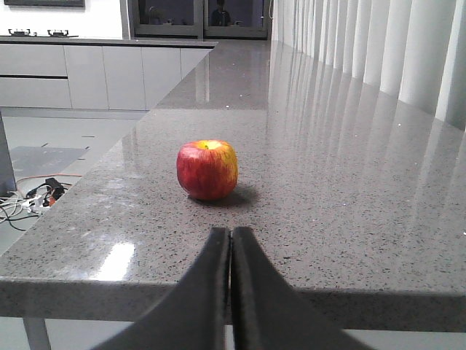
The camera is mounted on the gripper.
* **the apple located at (206, 162) grip opening:** 0.069 m.
